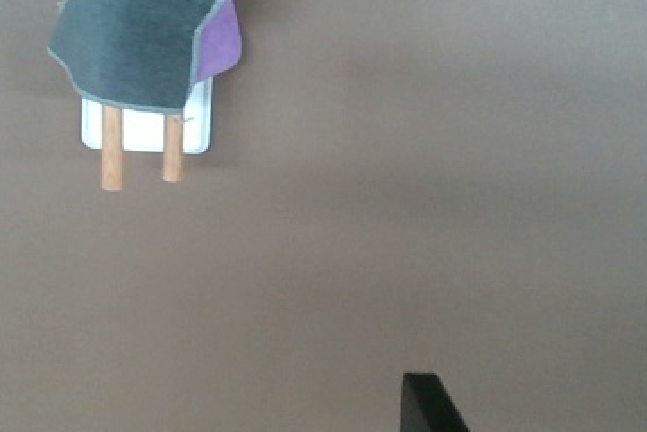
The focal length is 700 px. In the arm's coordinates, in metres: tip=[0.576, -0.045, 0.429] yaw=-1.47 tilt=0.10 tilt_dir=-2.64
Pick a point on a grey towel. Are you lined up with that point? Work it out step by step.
Grey towel: at (126, 34)
Spot straight below the gripper: (209, 128)
Gap right in the image ≈ -0.049 m
Gap up in the image ≈ 0.081 m
Image right, in the arm's axes = (cos(yaw), sin(yaw)) = (cos(-1.47), sin(-1.47)) = (0.101, -0.995)
Image up, in the arm's axes = (-sin(yaw), cos(yaw)) = (0.995, 0.101)
Move = gap right · image right + gap up · image up = -0.049 · (0.101, -0.995) + 0.081 · (0.995, 0.101) = (0.076, 0.057) m
Goal = tip + move = (0.576, -0.045) + (0.076, 0.057) = (0.652, 0.012) m
Length of the move = √(0.076² + 0.057²) = 0.095 m
Lined up (within 0.02 m)? 0.095 ≥ 0.02, so no
